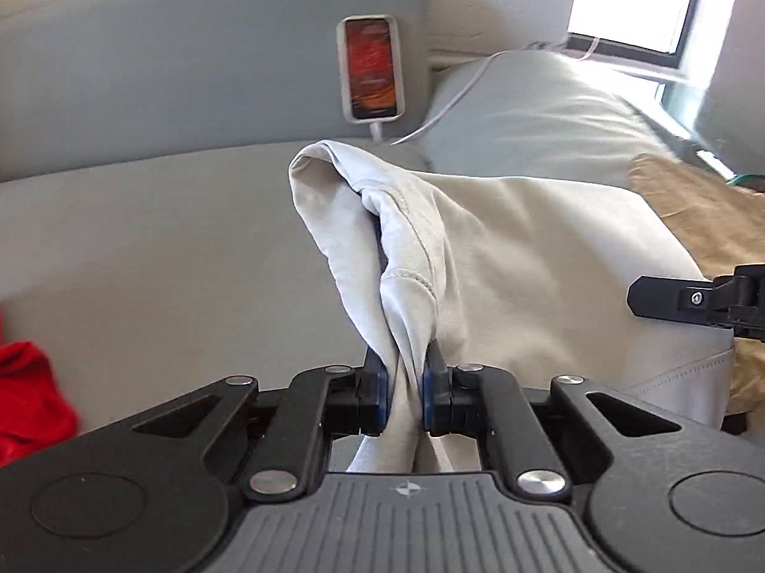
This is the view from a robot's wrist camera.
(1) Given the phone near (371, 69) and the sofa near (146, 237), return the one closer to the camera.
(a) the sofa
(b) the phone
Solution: a
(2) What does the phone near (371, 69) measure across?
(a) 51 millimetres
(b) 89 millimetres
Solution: b
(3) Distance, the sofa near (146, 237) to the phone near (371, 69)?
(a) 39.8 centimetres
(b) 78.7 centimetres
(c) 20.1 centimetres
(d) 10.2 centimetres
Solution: a
